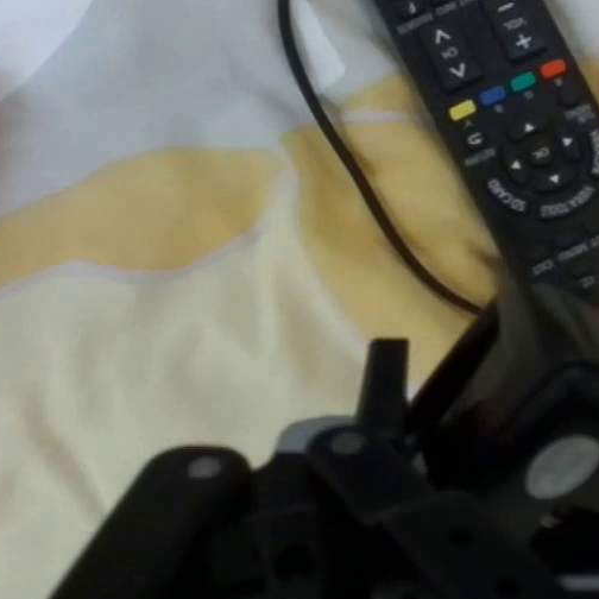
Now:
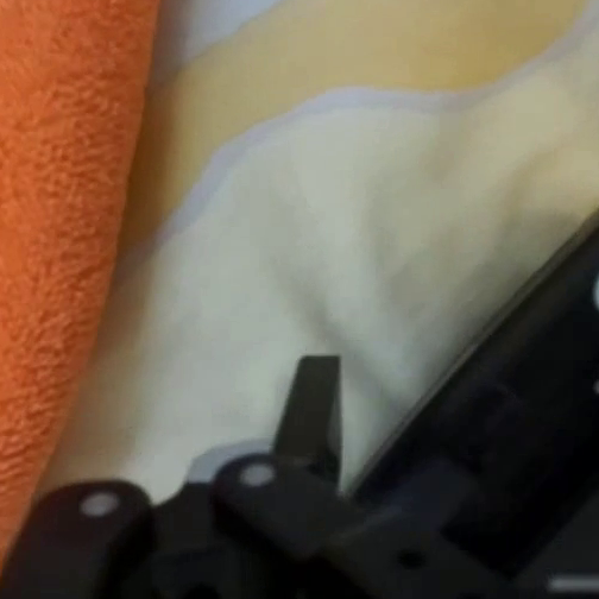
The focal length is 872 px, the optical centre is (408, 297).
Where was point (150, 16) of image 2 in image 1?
out of view
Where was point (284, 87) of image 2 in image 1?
[35, 258]
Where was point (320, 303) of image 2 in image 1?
[37, 409]
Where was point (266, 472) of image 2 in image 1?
on the gripper
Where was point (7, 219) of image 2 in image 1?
out of view
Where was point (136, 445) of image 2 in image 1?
out of view
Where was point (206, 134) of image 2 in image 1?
out of view
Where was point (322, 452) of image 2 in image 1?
on the gripper
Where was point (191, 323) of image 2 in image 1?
out of view
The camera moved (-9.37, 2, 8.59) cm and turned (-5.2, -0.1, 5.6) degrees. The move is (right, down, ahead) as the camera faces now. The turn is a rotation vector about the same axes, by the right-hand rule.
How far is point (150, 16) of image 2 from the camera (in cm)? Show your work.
Same point in image 1: out of view, so can't triangulate
Depth by eye ≈ 17.9 cm
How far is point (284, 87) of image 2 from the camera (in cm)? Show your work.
Same point in image 1: (35, 258)
Lens distortion: small
Without the rotation = (35, 258) rotated by (5.2, 0.1, -5.6) degrees = (29, 215)
Parallax in x = 29 - 284 = -255 px
Pixels from centre = 29 - 408 = -379 px
Depth = (focal length · move right - pixels from centre · move ahead) / parallax = (872 · (-9.37) - (-379) · 8.59) / (-255) = (-8170.64 - (-3255.61)) / (-255) = -4915.03 / (-255) = 19.3 cm
